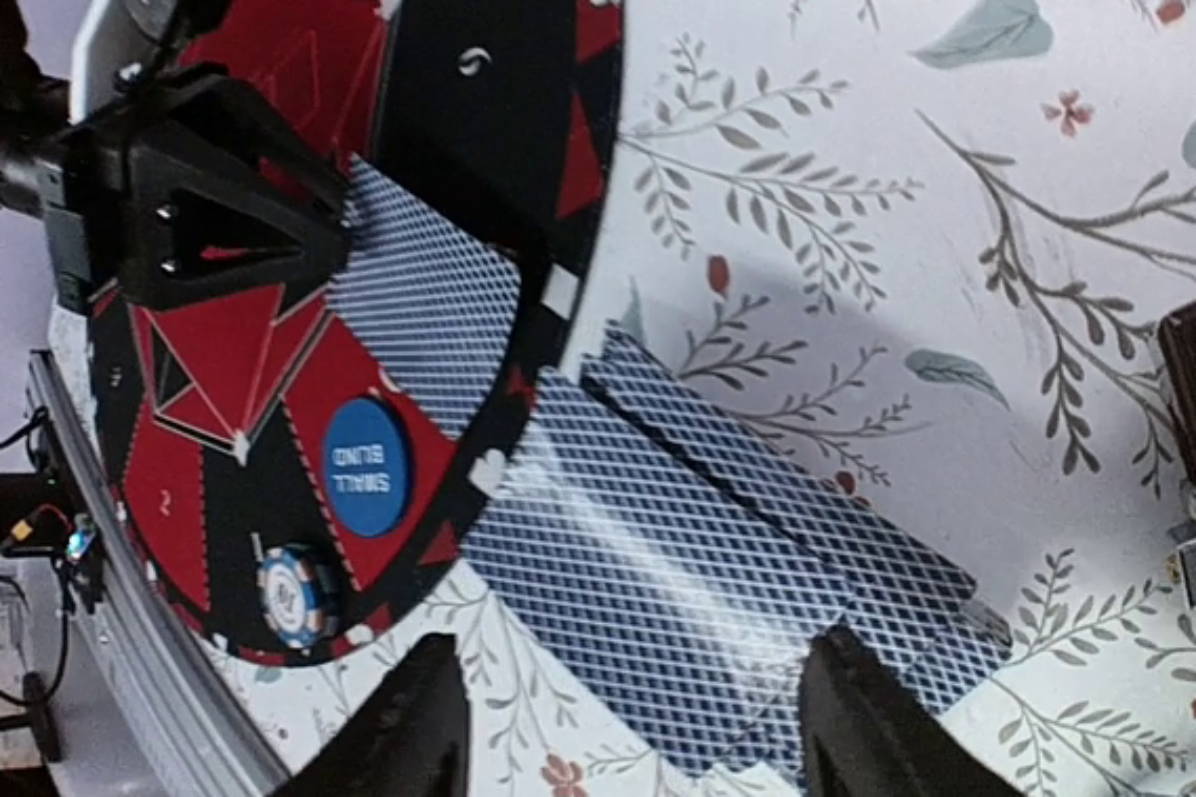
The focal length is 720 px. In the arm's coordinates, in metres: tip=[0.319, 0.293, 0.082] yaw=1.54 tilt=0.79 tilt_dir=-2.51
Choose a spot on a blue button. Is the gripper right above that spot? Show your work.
Blue button: pixel (366, 455)
Where the gripper would land: (758, 592)
Error right in the image: about -0.147 m
Error up in the image: about 0.022 m
Image right, in the arm's axes = (cos(yaw), sin(yaw)) = (cos(1.54), sin(1.54)) = (0.031, 1.000)
Image up, in the arm's axes = (-sin(yaw), cos(yaw)) = (-1.000, 0.031)
Move = error right * image right + error up * image up = -0.147 * (0.031, 1.000) + 0.022 * (-1.000, 0.031) = (-0.027, -0.146) m
New position = tip + move = (0.319, 0.293) + (-0.027, -0.146) = (0.292, 0.147) m
Distance to move = sqrt((-0.027)^2 + (-0.146)^2) = 0.148 m
Lined up (within 0.02 m)? 0.148 >= 0.02, so no
